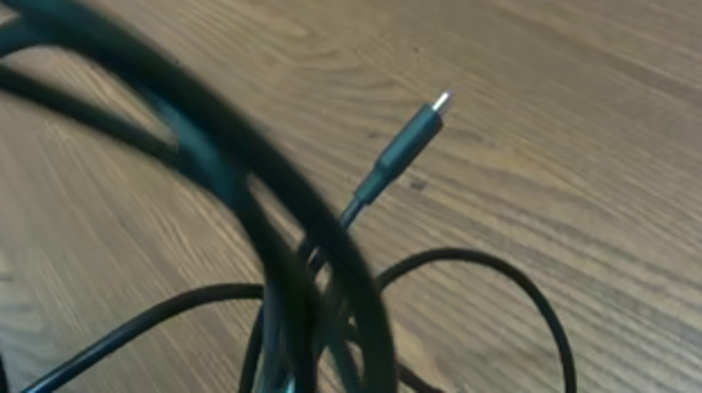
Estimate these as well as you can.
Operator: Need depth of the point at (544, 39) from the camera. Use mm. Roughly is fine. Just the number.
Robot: 484
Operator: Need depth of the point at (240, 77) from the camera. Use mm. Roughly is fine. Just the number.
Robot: 564
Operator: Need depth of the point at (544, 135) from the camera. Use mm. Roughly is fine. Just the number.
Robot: 436
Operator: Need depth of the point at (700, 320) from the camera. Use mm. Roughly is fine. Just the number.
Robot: 342
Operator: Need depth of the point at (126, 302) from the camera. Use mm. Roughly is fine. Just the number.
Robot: 461
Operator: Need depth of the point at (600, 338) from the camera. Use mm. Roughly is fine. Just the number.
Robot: 352
